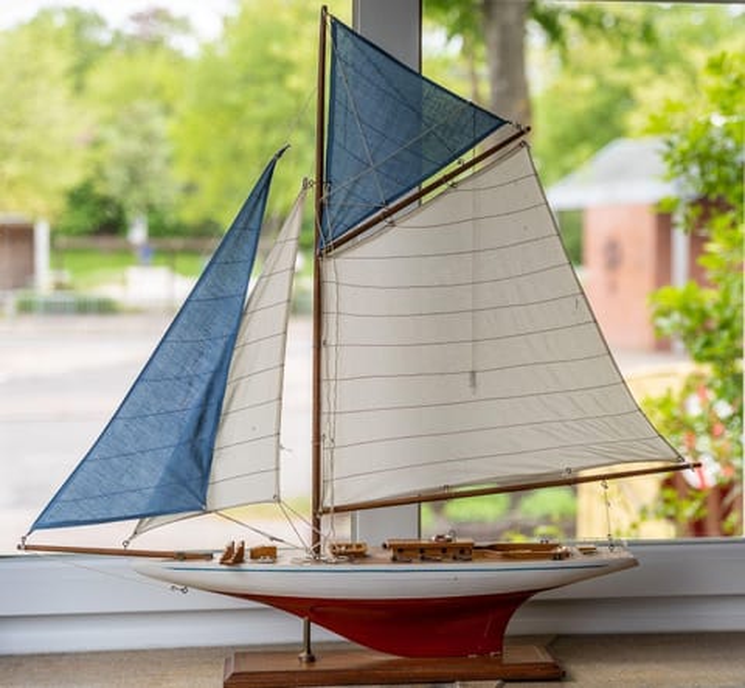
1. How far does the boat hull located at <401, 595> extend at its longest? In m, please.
~0.48m
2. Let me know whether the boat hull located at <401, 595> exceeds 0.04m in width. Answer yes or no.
Yes
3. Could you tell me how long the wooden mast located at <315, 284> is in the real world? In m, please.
~0.54m
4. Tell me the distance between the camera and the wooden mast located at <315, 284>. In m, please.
~1.81m
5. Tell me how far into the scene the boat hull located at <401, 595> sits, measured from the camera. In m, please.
~1.77m
